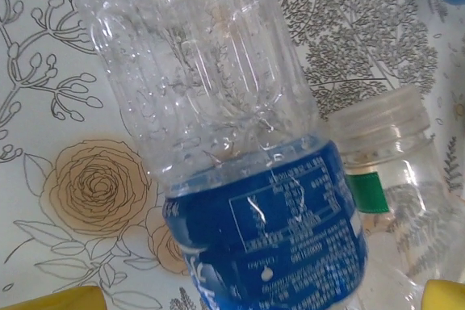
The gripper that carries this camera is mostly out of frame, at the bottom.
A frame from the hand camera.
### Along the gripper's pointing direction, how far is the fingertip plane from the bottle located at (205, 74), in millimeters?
roughly 78 mm

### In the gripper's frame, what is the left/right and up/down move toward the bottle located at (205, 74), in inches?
left by 1.0 in, up by 2.1 in

